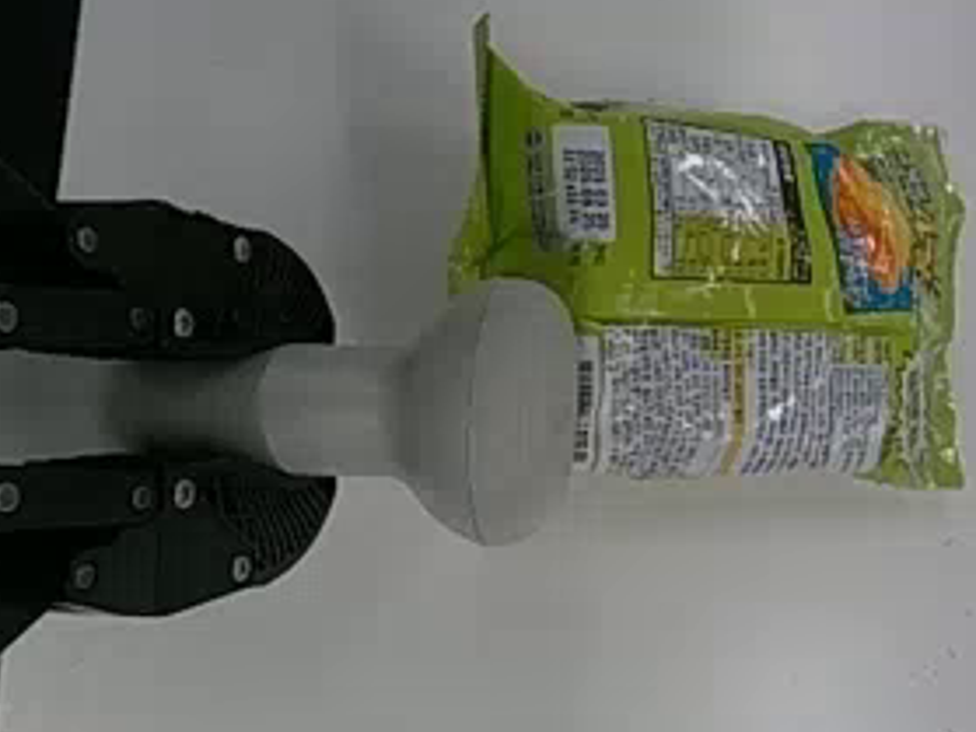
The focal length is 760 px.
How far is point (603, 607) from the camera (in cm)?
30.2
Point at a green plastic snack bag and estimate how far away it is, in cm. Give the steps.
Pixel: (736, 239)
Edge pixels: (695, 474), (734, 118)
Apparent size = √((734 - 695)² + (474 - 118)²) = 358 px
Real size ≈ 13.4 cm
Distance = focal length × real size / apparent size = 760 × 13.4 / 358 = 28.4 cm
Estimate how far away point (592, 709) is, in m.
0.296
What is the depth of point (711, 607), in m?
0.318
